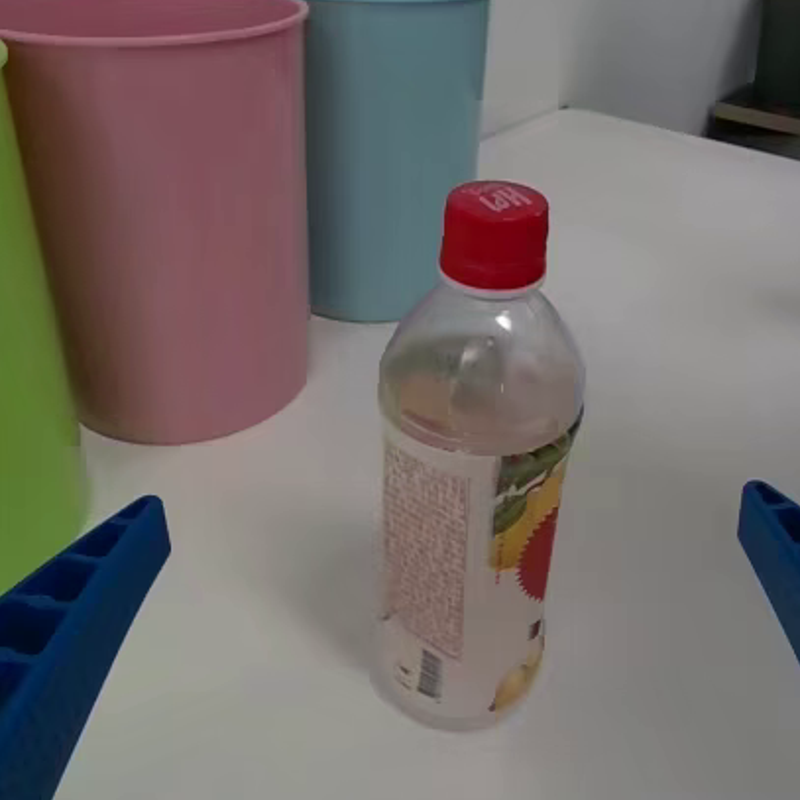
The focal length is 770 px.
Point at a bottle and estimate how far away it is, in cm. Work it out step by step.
Location: (482, 403)
Opposite edges: (387, 453), (567, 456)
Apparent size = sqrt((567 - 387)^2 + (456 - 453)^2) = 180 px
Actual size ≈ 5.8 cm
Depth = focal length * actual size / apparent size = 770 * 5.8 / 180 = 24.8 cm
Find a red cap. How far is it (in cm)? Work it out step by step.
Location: (484, 234)
Opposite edges: (444, 232), (546, 238)
Apparent size = sqrt((546 - 444)^2 + (238 - 232)^2) = 102 px
Actual size ≈ 2.9 cm
Depth = focal length * actual size / apparent size = 770 * 2.9 / 102 = 21.9 cm
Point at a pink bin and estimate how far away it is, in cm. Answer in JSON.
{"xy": [164, 168], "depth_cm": 35.3}
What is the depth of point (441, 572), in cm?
25.6
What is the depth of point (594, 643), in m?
0.33
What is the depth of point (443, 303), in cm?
23.1
